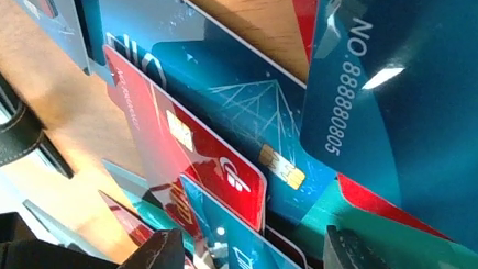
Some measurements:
(1) Counting objects from the left edge of the photo, would the blue credit card at x=454, y=101 be counted before the red VIP card at x=175, y=143?
Solution: no
(2) If this photo were flipped upside down, would the blue credit card at x=454, y=101 appear below the red VIP card at x=175, y=143?
Solution: yes
(3) Suppose the image were accidentally flipped left-to-right. On which side of centre would the blue credit card at x=454, y=101 then be, left or right?
Solution: left
